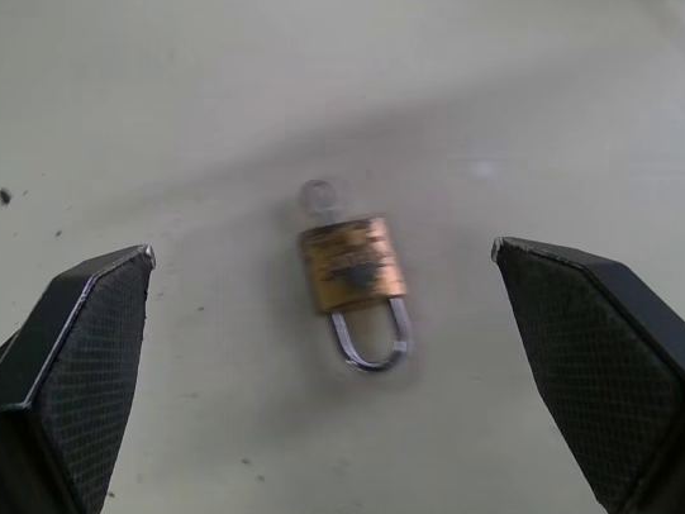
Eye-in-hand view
The longest visible dimension of the padlock at <351, 260> is 48 mm.
A gripper closing on the padlock at <351, 260> needs an opening of about 20 mm.
